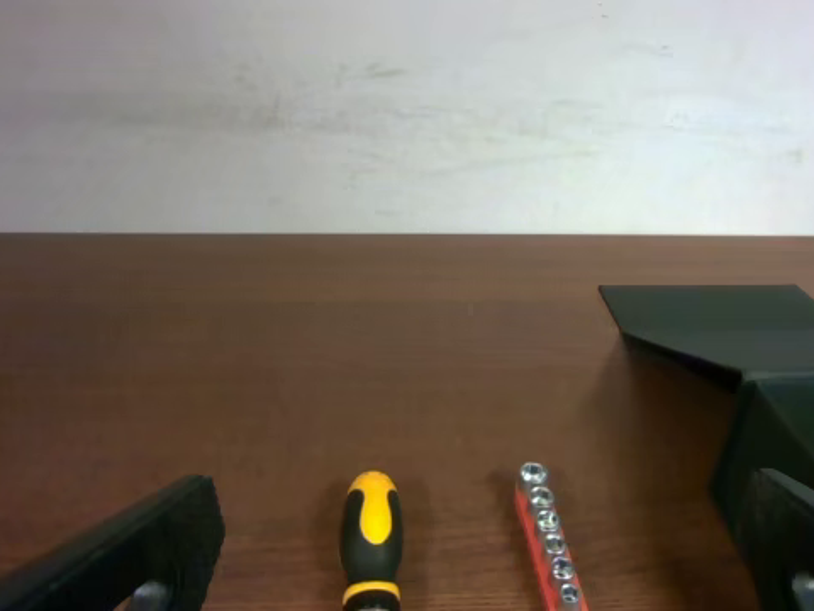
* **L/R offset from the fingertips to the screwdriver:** Left: 2 inches.
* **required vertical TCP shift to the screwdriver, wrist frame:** Down: 5 inches.
